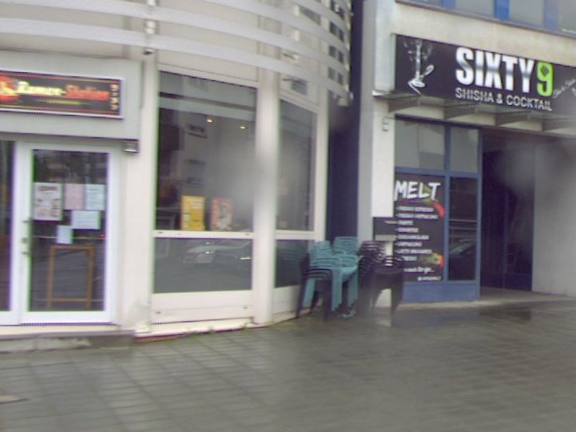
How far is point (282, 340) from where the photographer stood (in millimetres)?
9860

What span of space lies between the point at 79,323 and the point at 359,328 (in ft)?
11.0

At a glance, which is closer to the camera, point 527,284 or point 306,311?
point 306,311

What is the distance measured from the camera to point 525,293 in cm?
1530

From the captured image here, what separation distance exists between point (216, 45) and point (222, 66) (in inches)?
28.4

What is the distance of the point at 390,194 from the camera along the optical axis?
42.7 ft

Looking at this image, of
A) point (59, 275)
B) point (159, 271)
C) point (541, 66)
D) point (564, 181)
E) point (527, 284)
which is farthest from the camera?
point (527, 284)

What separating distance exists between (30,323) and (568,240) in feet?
33.5

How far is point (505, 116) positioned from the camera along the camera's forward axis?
1356 centimetres

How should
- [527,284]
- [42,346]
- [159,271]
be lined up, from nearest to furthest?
[42,346] → [159,271] → [527,284]

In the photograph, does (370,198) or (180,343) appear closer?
(180,343)

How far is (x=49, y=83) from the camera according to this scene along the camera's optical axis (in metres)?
9.73

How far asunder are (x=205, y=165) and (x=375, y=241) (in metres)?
4.73

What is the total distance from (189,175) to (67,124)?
20.9 ft

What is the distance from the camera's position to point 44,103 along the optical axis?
9.70m

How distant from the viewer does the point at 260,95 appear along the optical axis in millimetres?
11123

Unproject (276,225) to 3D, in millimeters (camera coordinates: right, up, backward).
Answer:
(-149, -151, -13433)

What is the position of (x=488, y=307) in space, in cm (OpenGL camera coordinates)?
(323, -145, -1264)

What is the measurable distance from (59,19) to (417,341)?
17.6 ft

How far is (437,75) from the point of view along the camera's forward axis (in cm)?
1315

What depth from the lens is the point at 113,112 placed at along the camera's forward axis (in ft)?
32.5

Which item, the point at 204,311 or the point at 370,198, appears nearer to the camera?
the point at 204,311

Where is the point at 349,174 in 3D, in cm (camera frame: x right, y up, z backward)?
(106, 68, -1385)
